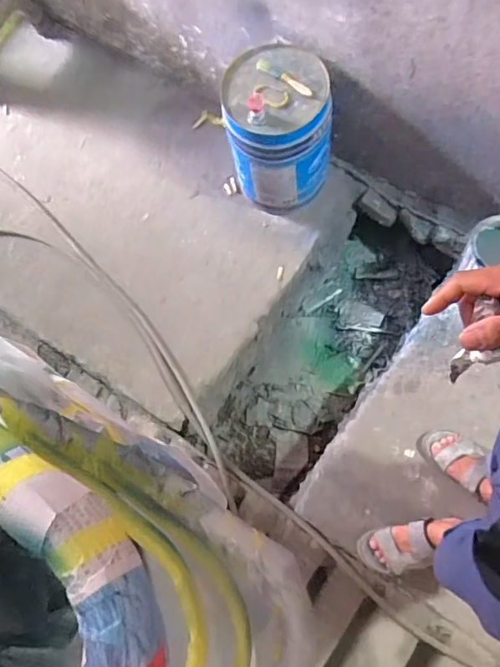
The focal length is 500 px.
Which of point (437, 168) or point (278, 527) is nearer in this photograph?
point (278, 527)

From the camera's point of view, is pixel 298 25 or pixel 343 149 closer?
pixel 298 25

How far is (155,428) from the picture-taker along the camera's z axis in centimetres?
139.6

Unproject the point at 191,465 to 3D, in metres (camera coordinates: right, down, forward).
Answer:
(-0.122, 0.275, 1.035)

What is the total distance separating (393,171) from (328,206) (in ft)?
0.744

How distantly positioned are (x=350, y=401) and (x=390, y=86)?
90.2cm

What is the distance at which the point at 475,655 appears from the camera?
3.595 feet

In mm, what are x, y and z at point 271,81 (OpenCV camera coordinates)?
(57, -654, 1339)

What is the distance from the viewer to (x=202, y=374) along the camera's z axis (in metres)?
1.440

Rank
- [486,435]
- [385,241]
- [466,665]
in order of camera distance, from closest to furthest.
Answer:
1. [466,665]
2. [486,435]
3. [385,241]

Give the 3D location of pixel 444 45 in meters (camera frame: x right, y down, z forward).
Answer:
(0.438, -0.645, 1.146)

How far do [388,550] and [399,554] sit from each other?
1.06 inches

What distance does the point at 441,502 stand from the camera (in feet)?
4.051

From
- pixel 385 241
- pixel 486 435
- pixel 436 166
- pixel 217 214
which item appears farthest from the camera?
pixel 385 241

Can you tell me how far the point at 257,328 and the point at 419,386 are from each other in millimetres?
495

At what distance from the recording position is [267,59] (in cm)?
135.8

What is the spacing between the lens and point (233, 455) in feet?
5.237

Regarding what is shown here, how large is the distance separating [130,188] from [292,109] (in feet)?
1.926

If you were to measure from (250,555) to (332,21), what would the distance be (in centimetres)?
128.8

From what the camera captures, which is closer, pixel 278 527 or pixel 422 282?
pixel 278 527

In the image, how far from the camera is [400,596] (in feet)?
3.795

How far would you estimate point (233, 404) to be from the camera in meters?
1.648

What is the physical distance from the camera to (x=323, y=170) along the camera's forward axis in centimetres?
145.7
